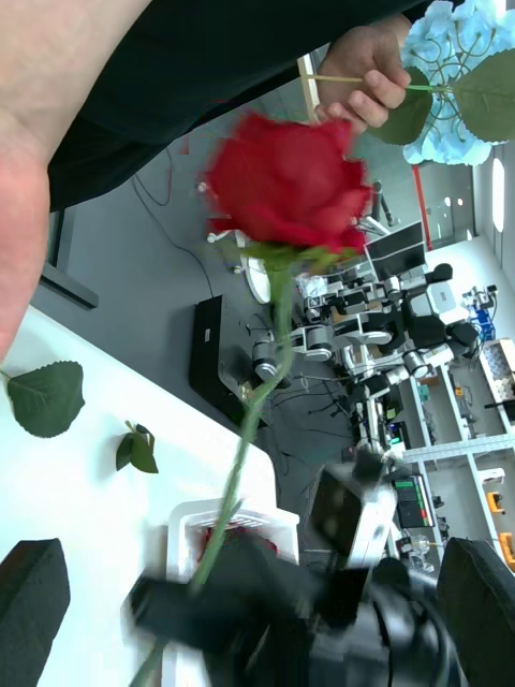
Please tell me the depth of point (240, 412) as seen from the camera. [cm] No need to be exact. 251 centimeters
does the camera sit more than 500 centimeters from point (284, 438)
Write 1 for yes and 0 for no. 0
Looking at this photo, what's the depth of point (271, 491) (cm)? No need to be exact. 100 centimeters
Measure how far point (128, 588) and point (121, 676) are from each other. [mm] 88 millimeters
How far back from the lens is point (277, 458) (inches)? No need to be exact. 118 inches
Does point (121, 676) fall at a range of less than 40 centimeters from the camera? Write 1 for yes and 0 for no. 0
